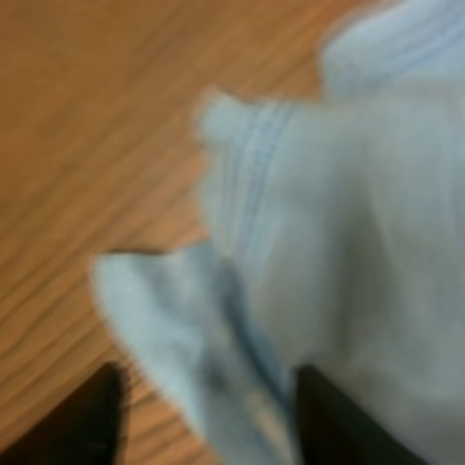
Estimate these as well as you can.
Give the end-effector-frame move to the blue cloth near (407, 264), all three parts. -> 0.069 meters to the right, 0.001 meters up, 0.054 meters forward
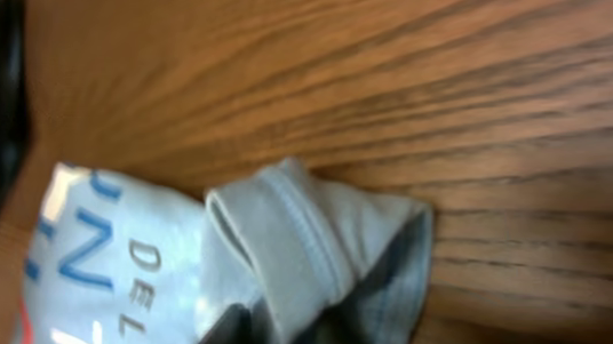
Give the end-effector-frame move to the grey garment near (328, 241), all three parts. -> 0.011 meters to the right, 0.023 meters up, 0.003 meters forward
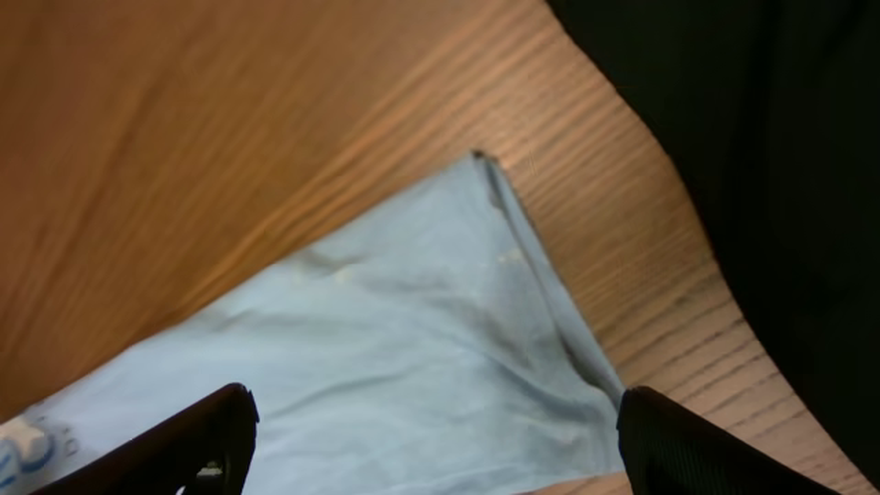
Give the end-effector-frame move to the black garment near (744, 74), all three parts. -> 0.128 meters to the right, 0.059 meters up, 0.127 meters forward
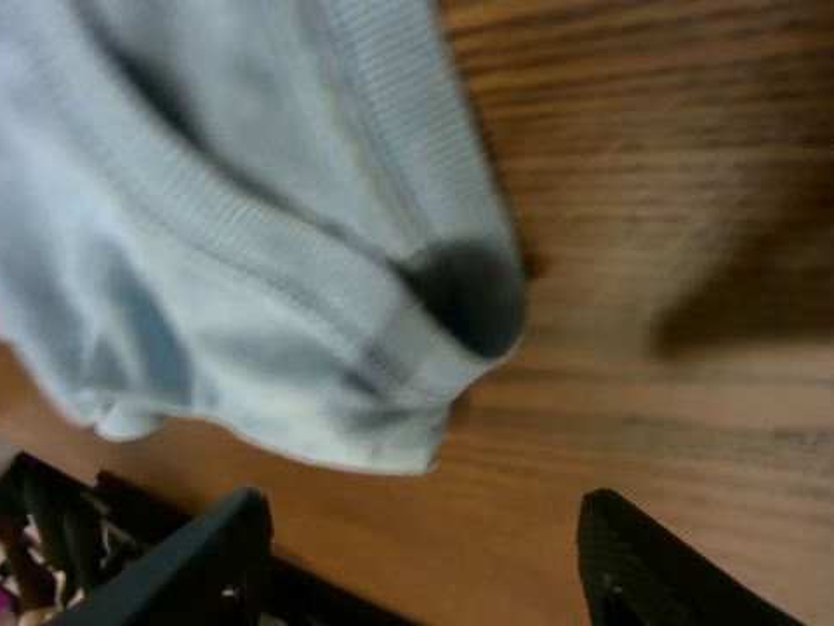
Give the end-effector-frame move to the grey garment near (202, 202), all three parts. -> 0.036 meters to the left, 0.049 meters up, 0.020 meters forward
